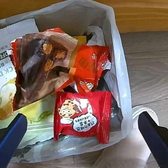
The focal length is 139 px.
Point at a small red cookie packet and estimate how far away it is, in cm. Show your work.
Position in the image: (83, 115)
Edge pixels: (54, 114), (110, 117)
Size in the image = √((110 − 54)² + (117 − 114)²) = 56 px
True size ≈ 6.9 cm
Distance = focal length × true size ÷ size in the image = 139 × 6.9 ÷ 56 = 17.1 cm
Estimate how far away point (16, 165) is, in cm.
31.7
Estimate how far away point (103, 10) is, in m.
0.160
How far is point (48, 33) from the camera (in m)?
0.140
